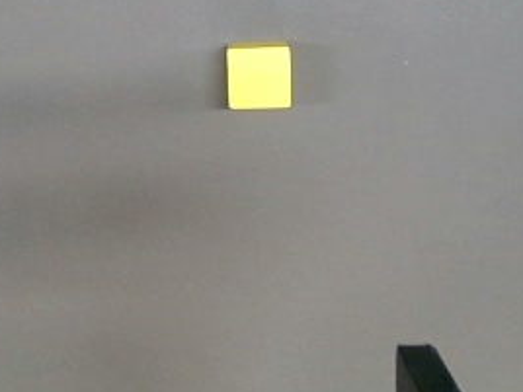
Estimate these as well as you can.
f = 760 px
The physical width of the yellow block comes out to 5 cm.
